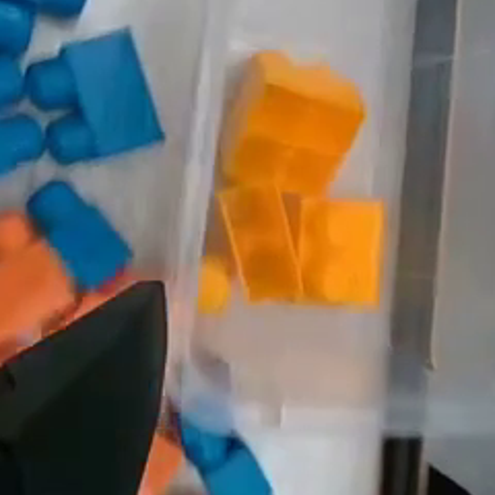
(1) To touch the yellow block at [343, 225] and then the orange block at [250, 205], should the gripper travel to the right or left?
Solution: left
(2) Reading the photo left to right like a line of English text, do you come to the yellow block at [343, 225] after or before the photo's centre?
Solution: after
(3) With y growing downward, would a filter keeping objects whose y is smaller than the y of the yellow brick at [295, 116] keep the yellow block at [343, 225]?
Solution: no
